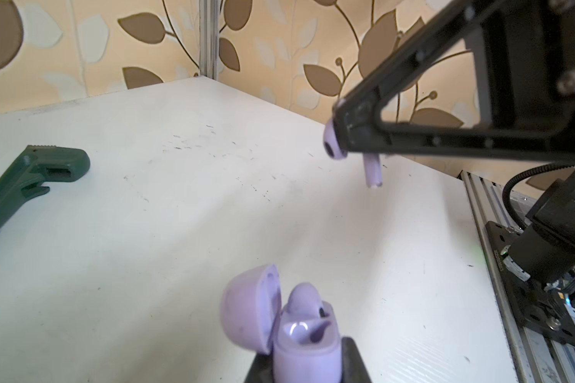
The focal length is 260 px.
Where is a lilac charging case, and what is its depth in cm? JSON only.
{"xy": [295, 332], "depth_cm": 7.8}
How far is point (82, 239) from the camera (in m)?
0.246
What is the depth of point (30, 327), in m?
0.184
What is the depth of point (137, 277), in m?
0.231
